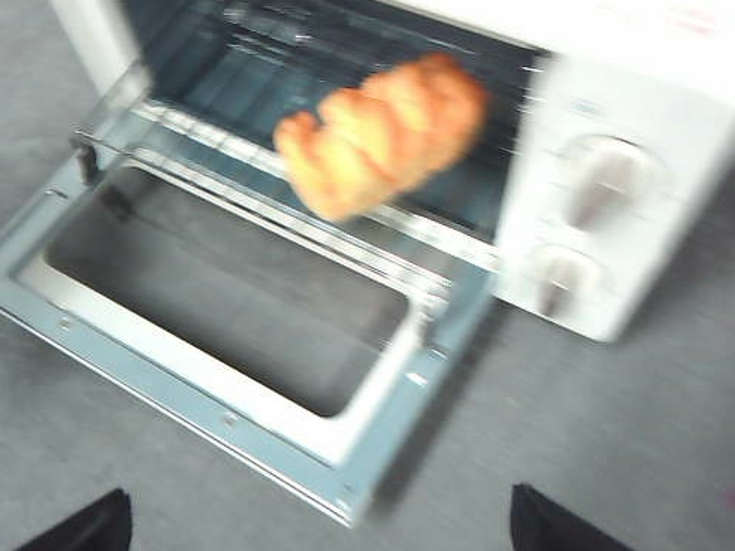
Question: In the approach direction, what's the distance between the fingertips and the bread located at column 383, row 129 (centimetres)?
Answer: ~25.0 centimetres.

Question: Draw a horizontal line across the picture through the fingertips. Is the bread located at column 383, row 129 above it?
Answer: Yes.

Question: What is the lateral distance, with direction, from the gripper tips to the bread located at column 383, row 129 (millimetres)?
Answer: 31 millimetres right.

